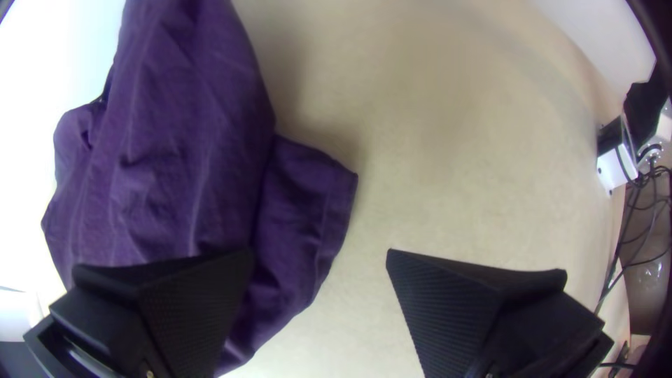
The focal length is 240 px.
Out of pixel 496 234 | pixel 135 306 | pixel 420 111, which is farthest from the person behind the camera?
pixel 420 111

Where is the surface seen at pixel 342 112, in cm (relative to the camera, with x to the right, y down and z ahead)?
(1.9, -6.7, 18.9)

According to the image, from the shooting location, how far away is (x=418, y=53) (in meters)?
0.20

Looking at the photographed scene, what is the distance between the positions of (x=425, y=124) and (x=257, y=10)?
0.842 feet

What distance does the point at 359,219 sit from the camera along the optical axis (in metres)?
0.17

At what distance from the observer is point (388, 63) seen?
196mm

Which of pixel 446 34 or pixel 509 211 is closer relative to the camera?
pixel 509 211

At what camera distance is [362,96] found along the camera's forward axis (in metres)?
0.19

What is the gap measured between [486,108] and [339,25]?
0.571 ft

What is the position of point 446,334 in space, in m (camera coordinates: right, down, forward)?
(0.041, 0.046, 0.060)

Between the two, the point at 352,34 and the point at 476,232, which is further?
the point at 352,34

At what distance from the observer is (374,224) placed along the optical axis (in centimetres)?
16.6

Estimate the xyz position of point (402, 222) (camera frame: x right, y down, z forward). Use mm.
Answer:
(60, 21, 164)

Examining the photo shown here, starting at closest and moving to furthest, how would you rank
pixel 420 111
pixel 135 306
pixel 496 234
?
pixel 135 306, pixel 496 234, pixel 420 111

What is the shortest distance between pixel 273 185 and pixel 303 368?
0.14m

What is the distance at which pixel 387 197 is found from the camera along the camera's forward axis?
0.17 metres

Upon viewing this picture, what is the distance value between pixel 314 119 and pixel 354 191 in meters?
0.07

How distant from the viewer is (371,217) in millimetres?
168

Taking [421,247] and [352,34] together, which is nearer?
[421,247]

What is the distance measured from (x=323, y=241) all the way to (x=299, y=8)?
0.893ft

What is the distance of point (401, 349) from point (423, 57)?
257 mm

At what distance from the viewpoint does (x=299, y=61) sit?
0.21 meters

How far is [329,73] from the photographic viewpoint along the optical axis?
0.20m
